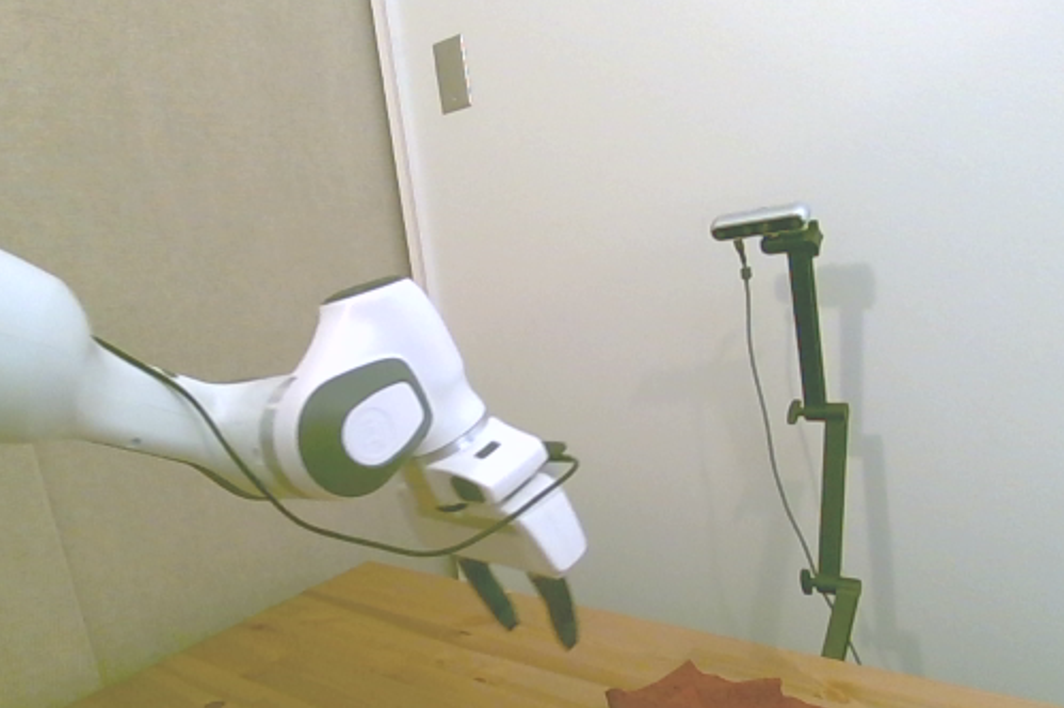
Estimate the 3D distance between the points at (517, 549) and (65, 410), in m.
0.345
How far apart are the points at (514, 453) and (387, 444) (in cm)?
10.4
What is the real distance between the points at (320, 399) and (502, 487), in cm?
14.6
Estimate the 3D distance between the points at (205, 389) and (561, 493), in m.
0.279
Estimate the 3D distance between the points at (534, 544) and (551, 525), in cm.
3.0
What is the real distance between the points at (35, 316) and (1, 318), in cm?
1.7
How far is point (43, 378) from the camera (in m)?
0.439
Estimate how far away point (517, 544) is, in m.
0.671
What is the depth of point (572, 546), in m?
0.638
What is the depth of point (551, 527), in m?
0.628
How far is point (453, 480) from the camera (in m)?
0.643
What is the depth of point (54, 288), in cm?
45.0
